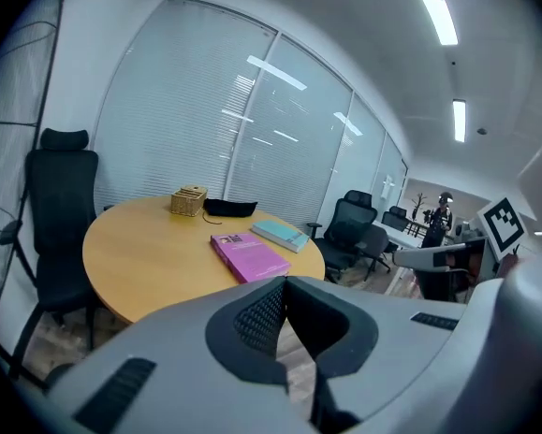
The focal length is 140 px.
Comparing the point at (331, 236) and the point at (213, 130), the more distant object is the point at (331, 236).
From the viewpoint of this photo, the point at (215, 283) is 1.0 feet away.
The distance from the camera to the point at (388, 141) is 6.1 feet.
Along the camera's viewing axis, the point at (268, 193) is 4.1 feet out.
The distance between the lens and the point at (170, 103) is 2.2 feet.
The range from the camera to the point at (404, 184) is 9.4 feet.
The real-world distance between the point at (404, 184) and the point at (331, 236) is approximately 11.0 feet.
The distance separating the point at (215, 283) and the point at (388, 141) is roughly 10.1 feet.
